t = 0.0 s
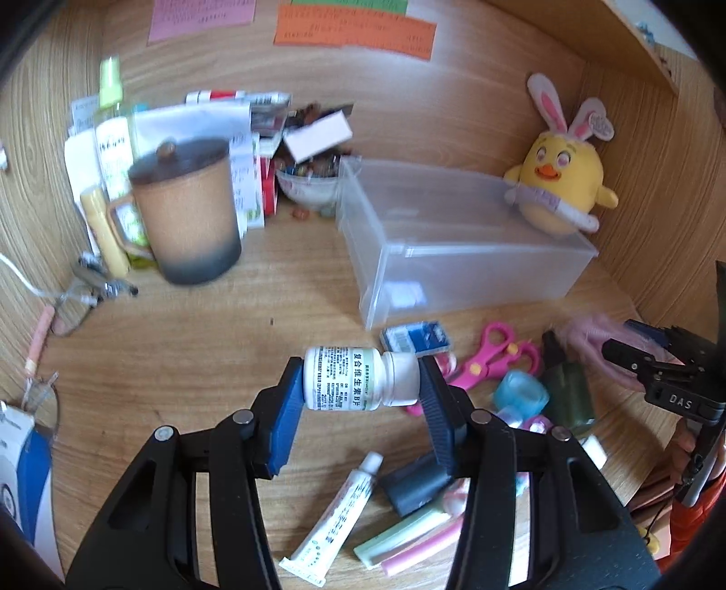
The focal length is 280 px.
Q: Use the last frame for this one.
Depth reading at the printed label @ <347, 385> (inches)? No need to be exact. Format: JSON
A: {"value_in": 4}
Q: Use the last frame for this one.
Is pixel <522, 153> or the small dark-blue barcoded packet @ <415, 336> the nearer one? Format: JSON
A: {"value": "small dark-blue barcoded packet @ <415, 336>"}
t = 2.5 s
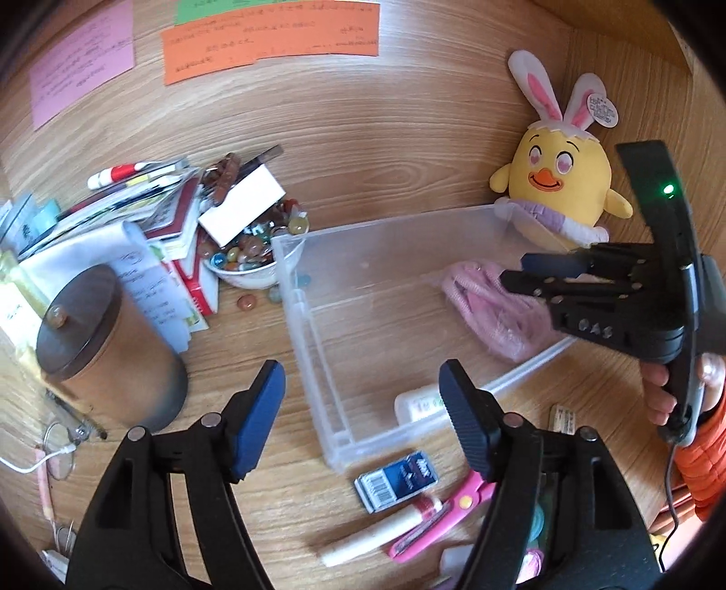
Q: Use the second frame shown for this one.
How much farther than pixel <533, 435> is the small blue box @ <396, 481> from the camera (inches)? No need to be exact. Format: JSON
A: {"value_in": 4}
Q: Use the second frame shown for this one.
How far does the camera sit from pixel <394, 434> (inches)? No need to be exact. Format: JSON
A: {"value_in": 4}
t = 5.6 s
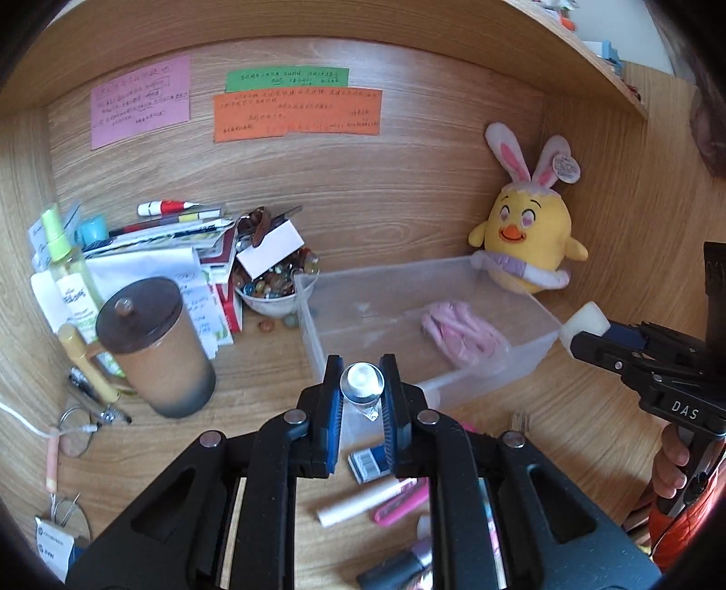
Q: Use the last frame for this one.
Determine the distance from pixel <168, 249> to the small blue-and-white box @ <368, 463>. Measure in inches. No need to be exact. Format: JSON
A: {"value_in": 9}
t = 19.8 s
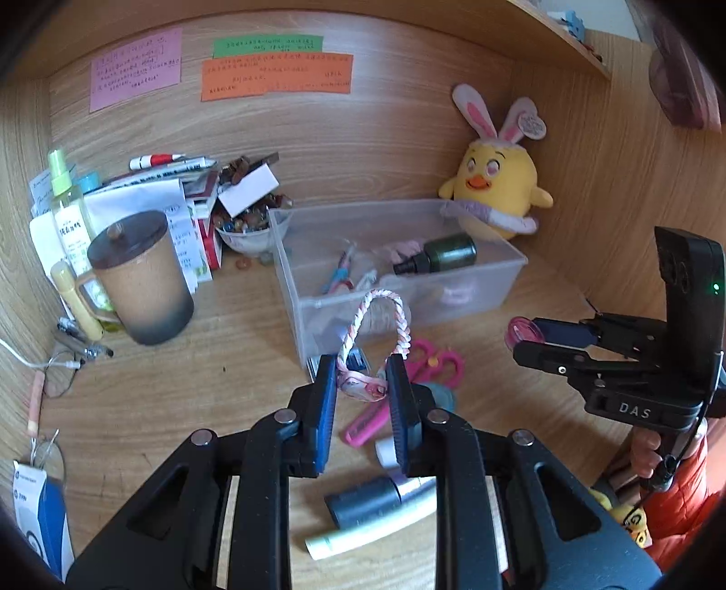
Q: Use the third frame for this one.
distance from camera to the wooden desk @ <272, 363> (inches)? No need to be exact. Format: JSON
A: {"value_in": 11}
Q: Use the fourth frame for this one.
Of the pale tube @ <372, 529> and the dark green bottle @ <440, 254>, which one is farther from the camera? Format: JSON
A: {"value": "dark green bottle"}
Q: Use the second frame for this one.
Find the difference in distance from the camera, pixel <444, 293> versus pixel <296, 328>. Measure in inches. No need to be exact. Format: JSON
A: {"value_in": 4}
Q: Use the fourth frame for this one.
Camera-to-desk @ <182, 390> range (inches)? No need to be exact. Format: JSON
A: {"value_in": 8}
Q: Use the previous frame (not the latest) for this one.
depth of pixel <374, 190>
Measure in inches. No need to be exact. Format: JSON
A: {"value_in": 15}
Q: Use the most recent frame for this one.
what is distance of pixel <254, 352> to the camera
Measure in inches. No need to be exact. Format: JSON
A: {"value_in": 10}
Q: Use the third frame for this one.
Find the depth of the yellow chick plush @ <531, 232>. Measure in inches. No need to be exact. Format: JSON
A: {"value_in": 13}
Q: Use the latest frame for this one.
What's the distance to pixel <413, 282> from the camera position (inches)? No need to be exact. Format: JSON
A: {"value_in": 9}
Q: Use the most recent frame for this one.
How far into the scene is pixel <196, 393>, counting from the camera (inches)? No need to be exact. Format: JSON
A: {"value_in": 8}
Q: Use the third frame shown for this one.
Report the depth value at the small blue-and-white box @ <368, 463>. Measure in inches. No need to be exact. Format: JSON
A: {"value_in": 8}
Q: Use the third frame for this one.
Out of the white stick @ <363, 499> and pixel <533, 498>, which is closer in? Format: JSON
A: {"value": "pixel <533, 498>"}
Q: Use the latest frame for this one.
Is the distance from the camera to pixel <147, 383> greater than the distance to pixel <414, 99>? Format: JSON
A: {"value": false}
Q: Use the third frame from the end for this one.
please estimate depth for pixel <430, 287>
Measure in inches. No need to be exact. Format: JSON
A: {"value_in": 11}
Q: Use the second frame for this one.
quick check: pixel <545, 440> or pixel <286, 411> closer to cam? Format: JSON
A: {"value": "pixel <545, 440>"}
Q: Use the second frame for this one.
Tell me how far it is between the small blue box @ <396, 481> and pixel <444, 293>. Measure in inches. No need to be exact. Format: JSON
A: {"value_in": 7}
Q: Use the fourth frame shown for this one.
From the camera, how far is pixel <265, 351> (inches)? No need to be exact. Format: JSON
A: {"value_in": 10}
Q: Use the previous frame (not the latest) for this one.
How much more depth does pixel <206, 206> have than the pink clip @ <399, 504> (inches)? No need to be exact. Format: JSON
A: {"value_in": 4}
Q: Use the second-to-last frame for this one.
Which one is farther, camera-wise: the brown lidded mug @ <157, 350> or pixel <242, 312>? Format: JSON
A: {"value": "pixel <242, 312>"}
